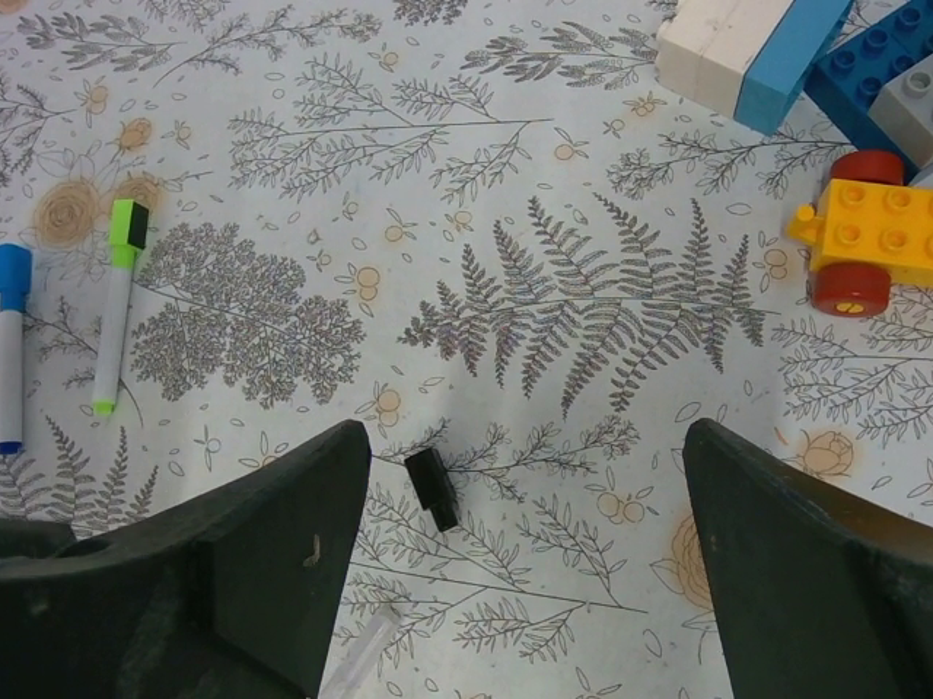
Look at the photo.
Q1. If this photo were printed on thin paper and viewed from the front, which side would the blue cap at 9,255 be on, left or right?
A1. left

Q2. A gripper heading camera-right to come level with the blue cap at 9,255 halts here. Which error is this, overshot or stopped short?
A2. overshot

